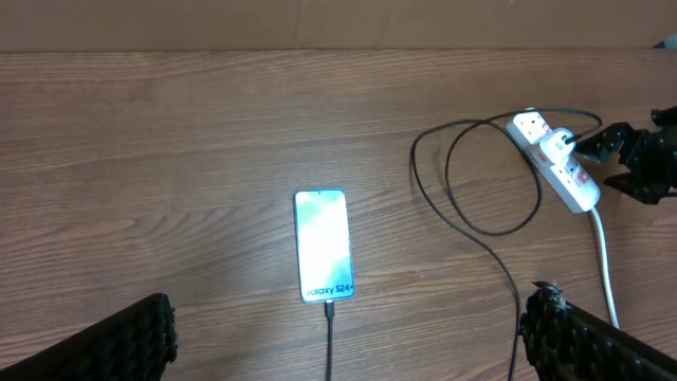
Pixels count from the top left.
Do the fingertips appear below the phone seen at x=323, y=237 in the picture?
yes
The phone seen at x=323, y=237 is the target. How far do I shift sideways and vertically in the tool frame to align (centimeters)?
2.4 centimeters to the left, 20.7 centimeters down
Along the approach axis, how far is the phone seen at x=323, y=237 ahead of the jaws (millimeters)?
347 millimeters
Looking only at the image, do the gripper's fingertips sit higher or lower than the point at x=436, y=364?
higher
